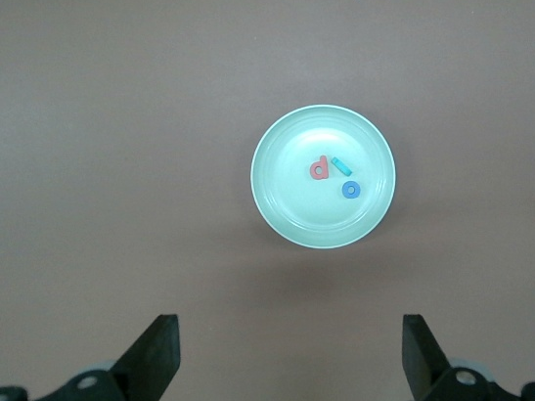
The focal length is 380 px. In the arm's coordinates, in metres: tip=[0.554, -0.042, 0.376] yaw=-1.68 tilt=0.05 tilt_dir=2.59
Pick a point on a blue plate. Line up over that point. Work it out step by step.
Blue plate: pixel (323, 175)
Where the gripper would land: (315, 187)
Offset right in the picture ≈ 0.012 m
Offset up in the picture ≈ 0.016 m
Picture right, in the arm's axes = (cos(yaw), sin(yaw)) = (cos(-1.68), sin(-1.68)) = (-0.109, -0.994)
Picture up, in the arm's axes = (-sin(yaw), cos(yaw)) = (0.994, -0.109)
Move = offset right × picture right + offset up × picture up = 0.012 × (-0.109, -0.994) + 0.016 × (0.994, -0.109) = (0.015, -0.014) m
Target = tip + move = (0.554, -0.042) + (0.015, -0.014) = (0.569, -0.056) m
Distance to move = √(0.015² + (-0.014)²) = 0.021 m
Lined up before the move (within 0.02 m)? 0.021 ≥ 0.02, so no
